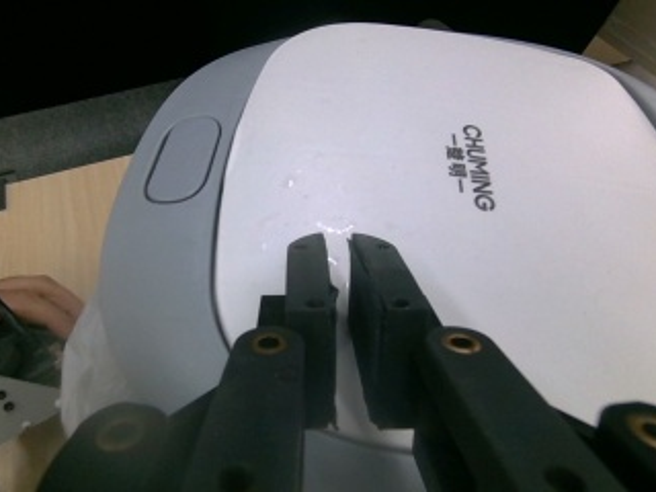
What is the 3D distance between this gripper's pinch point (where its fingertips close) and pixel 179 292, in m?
0.042

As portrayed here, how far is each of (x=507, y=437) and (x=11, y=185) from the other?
21.51 inches

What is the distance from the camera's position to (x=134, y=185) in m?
0.140

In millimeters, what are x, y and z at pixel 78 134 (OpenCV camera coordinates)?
(-816, -366, 1402)

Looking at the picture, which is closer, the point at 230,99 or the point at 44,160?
the point at 230,99

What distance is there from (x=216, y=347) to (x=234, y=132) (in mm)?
78

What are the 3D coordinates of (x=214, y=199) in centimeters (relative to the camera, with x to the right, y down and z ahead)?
(-3.5, -1.4, 13.5)

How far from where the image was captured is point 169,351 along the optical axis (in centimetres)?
10.7

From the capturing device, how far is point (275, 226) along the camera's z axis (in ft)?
0.379

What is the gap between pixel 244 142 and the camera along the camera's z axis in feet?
0.472

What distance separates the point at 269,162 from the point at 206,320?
0.051 m

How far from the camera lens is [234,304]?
11.7cm

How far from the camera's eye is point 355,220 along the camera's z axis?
121mm

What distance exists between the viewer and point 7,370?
22.6cm

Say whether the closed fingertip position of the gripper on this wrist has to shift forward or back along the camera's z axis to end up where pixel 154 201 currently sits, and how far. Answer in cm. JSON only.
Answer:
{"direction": "forward", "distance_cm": 2.3}

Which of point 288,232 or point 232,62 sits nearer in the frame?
point 288,232

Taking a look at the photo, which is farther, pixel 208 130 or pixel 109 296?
pixel 208 130

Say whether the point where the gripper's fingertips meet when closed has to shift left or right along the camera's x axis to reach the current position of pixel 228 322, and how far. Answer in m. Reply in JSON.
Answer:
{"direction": "left", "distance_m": 0.027}

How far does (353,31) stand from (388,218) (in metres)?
0.103

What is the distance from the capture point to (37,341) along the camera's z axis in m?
0.256

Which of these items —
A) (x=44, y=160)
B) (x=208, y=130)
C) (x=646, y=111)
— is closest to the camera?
(x=208, y=130)

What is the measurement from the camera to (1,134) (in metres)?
1.367

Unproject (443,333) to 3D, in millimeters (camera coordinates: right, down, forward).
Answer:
(18, 14, 73)

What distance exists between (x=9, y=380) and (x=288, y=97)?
204 mm

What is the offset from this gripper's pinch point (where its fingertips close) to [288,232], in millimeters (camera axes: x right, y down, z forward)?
(-12, -10, 2)

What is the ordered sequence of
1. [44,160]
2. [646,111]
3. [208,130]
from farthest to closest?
[44,160], [646,111], [208,130]

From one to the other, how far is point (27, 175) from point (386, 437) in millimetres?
1545
